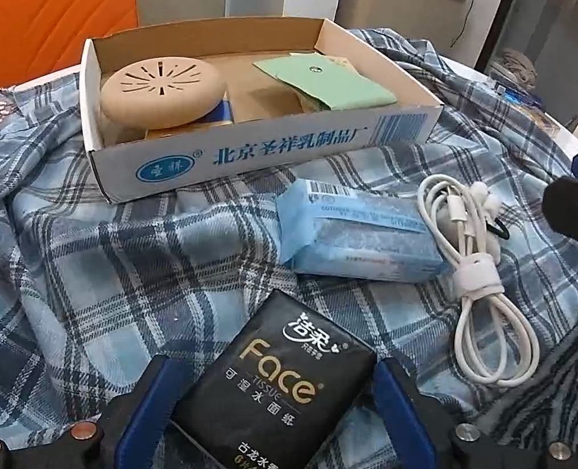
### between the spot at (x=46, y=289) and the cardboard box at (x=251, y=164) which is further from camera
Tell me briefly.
the cardboard box

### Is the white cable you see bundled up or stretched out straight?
Bundled up

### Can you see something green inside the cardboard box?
Yes, something green

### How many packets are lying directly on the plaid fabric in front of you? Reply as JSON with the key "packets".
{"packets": 2}

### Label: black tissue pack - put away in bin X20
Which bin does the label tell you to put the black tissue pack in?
Bin X20

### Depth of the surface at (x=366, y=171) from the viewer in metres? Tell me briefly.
Around 0.225 meters.

